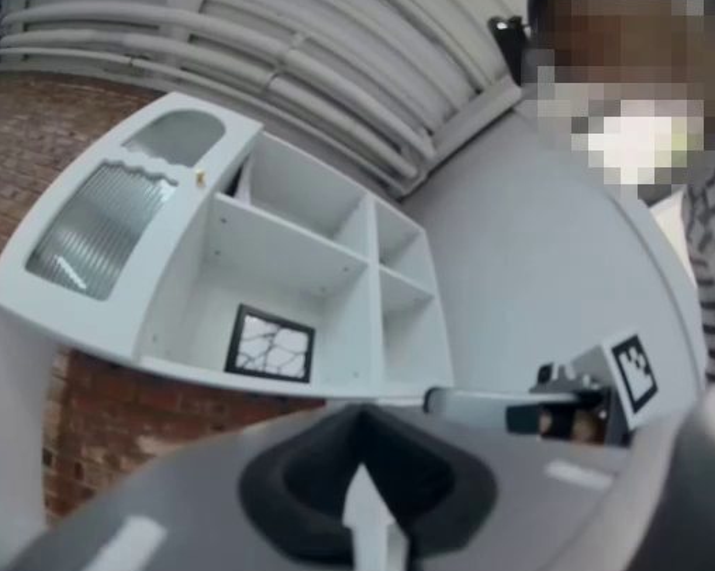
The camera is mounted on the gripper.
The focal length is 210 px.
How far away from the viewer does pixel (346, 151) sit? Around 116.1 centimeters
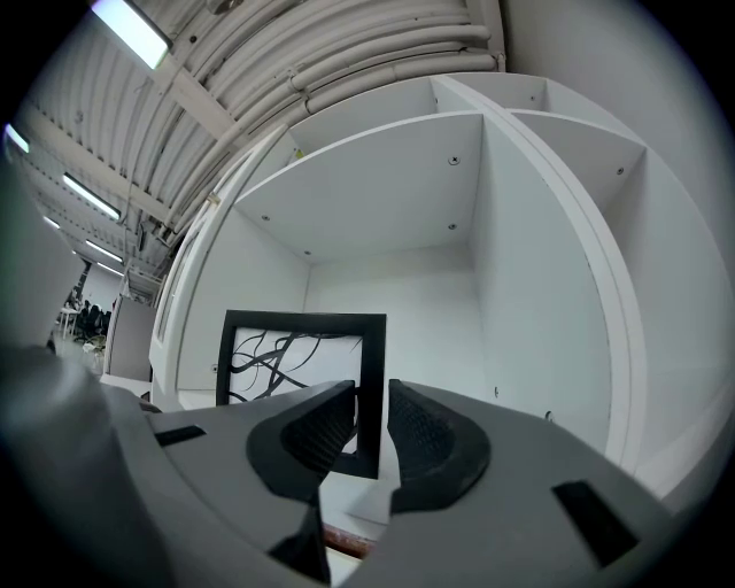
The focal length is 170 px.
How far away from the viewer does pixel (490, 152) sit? Around 12.8 centimeters
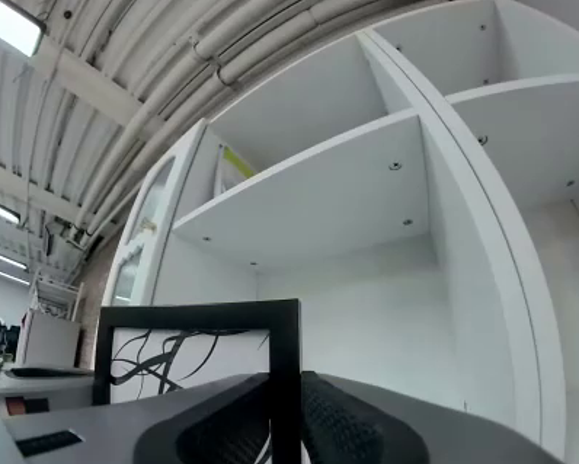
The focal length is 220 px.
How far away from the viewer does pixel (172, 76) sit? Around 93.0 centimeters
